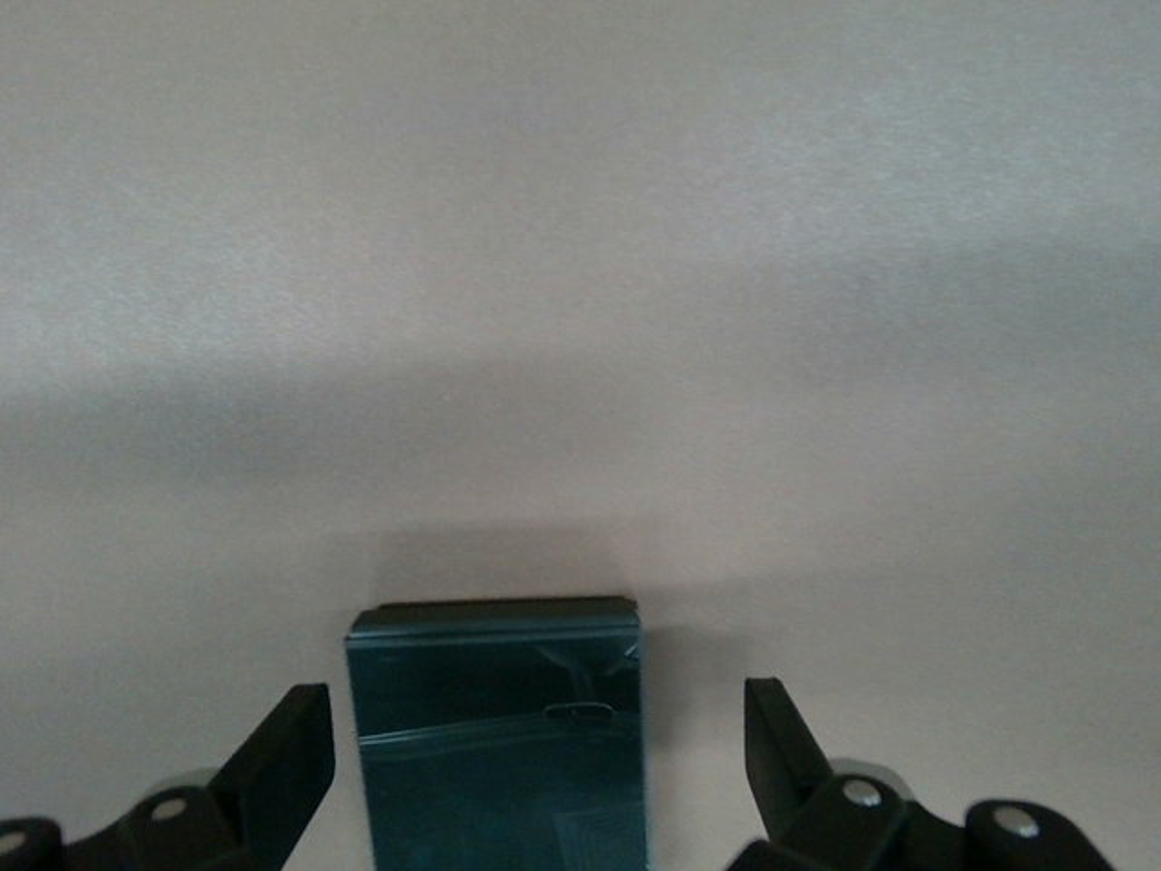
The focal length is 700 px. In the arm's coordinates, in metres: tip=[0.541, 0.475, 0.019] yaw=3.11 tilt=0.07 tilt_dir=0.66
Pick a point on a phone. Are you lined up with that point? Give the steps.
Phone: pixel (499, 724)
Where the gripper would land: (538, 693)
Error right in the picture ≈ -0.008 m
Error up in the picture ≈ -0.002 m
Picture right, in the arm's axes = (cos(yaw), sin(yaw)) = (cos(3.11), sin(3.11)) = (-1.000, 0.032)
Picture up, in the arm's axes = (-sin(yaw), cos(yaw)) = (-0.032, -1.000)
Move = error right × picture right + error up × picture up = -0.008 × (-1.000, 0.032) + (-0.002) × (-0.032, -1.000) = (0.008, 0.002) m
Goal = tip + move = (0.541, 0.475) + (0.008, 0.002) = (0.549, 0.477) m
Length of the move = √(0.008² + 0.002²) = 0.008 m
Lined up (within 0.02 m)? 0.008 < 0.02, so yes
